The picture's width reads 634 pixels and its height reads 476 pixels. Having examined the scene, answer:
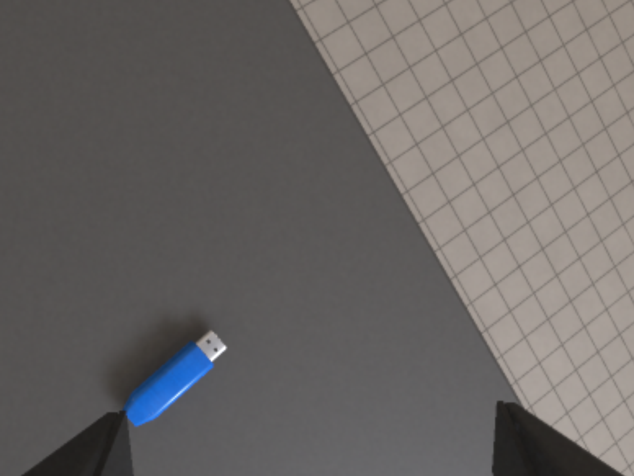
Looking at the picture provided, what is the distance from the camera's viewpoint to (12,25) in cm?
25.5

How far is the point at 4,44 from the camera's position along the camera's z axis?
255mm

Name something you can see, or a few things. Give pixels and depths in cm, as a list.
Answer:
- plug (174, 378): 26.4 cm

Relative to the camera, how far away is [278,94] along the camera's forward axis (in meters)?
0.282

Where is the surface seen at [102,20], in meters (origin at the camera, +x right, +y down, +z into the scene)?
(-0.067, -0.068, 0.264)

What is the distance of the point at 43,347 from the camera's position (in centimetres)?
25.9

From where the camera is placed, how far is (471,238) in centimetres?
125.2

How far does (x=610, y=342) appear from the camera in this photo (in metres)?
1.337

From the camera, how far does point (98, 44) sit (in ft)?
0.864

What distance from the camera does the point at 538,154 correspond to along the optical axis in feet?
4.223
